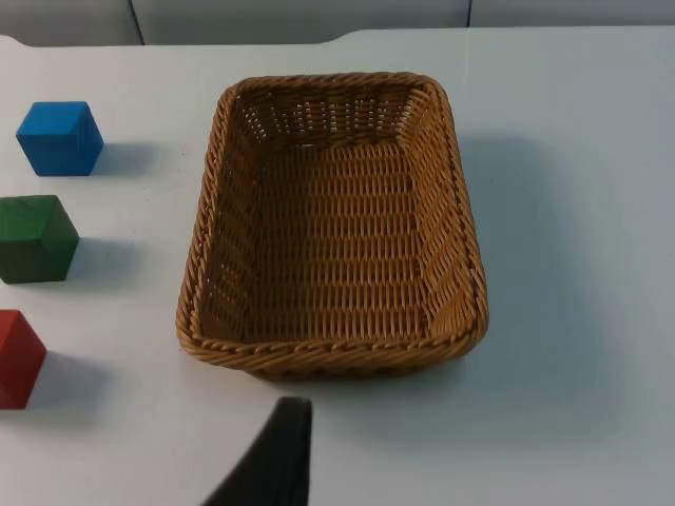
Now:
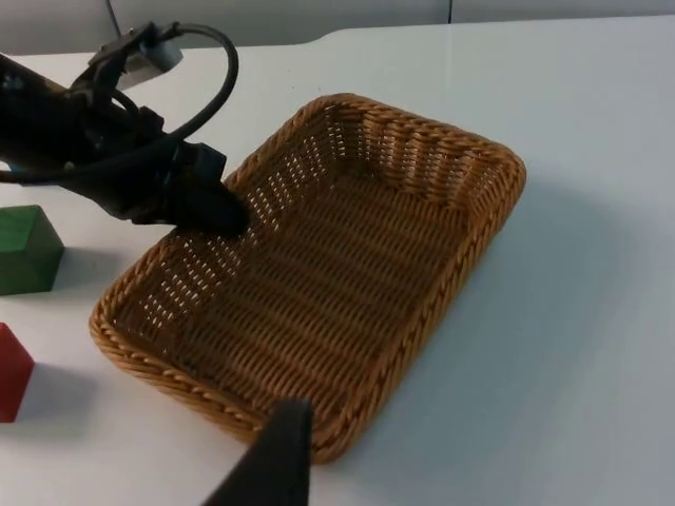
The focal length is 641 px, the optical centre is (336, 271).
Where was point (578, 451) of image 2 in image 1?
[584, 454]
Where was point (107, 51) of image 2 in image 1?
moved
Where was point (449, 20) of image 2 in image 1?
[468, 24]
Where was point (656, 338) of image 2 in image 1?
[666, 345]
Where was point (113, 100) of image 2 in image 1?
moved
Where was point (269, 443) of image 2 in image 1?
on the gripper
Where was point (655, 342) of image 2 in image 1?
[665, 348]
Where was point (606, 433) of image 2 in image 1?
[613, 438]
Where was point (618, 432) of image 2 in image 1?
[625, 437]
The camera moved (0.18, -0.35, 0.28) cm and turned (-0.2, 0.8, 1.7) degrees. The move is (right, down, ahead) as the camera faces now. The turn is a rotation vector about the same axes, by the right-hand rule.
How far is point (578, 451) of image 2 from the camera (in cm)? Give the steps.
Same point in image 1: (584, 454)
Lens distortion: small
Without the rotation = (584, 454) rotated by (0.2, -0.8, -1.7) degrees = (579, 443)
Disparity in y = 443 - 451 = -8 px, too small to triangulate
Depth ≈ 40.4 cm
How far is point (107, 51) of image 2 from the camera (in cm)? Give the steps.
Same point in image 1: it moved, so can't triangulate
Depth ≈ 44.1 cm
